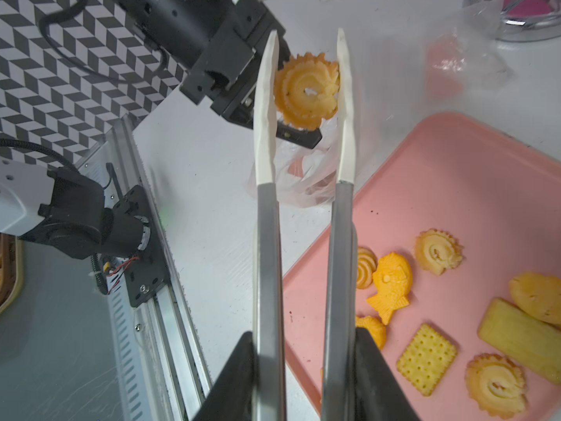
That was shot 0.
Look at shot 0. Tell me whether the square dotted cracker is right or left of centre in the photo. right
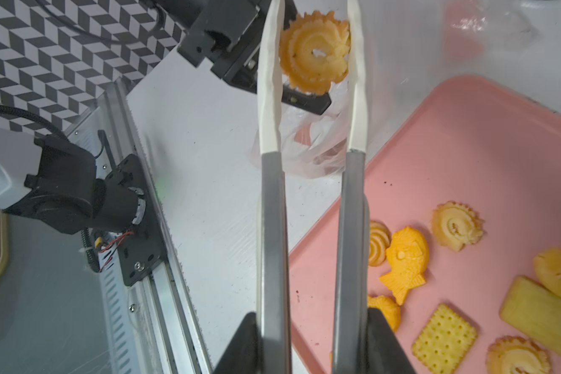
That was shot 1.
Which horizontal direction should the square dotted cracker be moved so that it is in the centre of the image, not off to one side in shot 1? left
